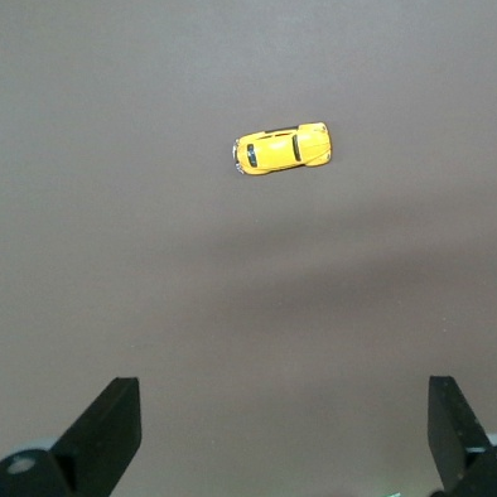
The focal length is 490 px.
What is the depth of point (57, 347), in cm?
61.2
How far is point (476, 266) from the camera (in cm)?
59.4
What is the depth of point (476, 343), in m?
0.614
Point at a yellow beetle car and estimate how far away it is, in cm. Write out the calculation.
Pixel: (260, 153)
Edges: (233, 157), (329, 141)
Size in pixels = sqrt((329 - 233)^2 + (157 - 141)^2) = 97 px
Physical size: about 10.8 cm
Distance = focal length * physical size / size in pixels = 490 * 10.8 / 97 = 54.6 cm
